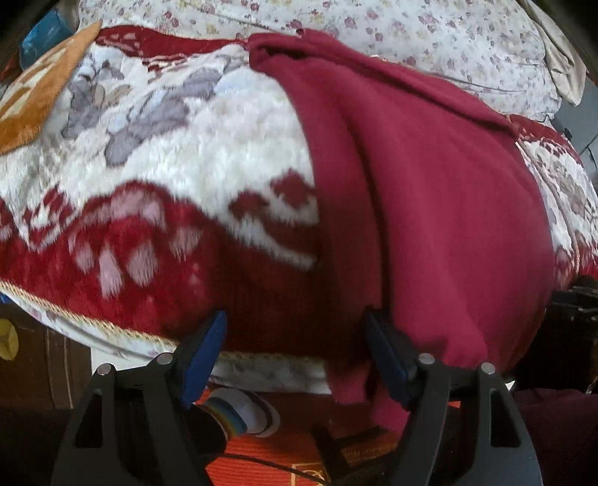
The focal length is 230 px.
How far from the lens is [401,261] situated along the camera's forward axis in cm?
10.9

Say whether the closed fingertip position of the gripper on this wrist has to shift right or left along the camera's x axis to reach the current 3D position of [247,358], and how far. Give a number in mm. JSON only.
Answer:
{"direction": "left", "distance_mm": 31}

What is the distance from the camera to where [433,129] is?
0.170m

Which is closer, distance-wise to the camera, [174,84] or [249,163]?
[249,163]

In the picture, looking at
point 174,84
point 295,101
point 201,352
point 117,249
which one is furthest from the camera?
point 174,84

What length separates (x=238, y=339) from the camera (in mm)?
124

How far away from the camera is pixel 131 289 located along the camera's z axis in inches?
4.25

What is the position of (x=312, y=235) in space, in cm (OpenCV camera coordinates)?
(0.9, -0.8, 12.5)

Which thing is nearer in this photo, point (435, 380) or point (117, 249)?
point (435, 380)

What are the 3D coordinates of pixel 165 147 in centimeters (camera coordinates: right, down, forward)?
(-8.9, -7.0, 12.7)

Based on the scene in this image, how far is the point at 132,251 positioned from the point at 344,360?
13.7 centimetres

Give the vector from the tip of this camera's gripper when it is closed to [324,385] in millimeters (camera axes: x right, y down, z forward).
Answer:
(24, 74, 31)

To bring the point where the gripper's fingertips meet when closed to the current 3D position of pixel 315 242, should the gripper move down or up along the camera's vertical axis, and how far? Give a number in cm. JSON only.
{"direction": "up", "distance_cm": 3.9}

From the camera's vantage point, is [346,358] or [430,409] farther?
[346,358]

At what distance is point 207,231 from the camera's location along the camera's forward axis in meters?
0.119

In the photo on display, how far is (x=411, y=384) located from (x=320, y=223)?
0.302ft

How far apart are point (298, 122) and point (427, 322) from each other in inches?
6.12

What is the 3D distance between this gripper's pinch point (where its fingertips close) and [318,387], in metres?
0.082

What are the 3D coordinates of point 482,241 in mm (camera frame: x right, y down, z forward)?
(147, -7, 136)

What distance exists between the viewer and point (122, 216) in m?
0.109

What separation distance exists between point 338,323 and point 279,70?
8.98 inches

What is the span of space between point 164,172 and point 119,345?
0.464ft

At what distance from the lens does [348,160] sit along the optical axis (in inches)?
5.29

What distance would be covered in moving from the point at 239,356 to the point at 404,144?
18.5 cm

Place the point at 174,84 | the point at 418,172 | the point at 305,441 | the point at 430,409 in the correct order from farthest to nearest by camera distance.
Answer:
the point at 305,441 → the point at 174,84 → the point at 418,172 → the point at 430,409

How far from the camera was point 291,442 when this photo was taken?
0.370 meters

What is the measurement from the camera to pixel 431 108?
0.191 m
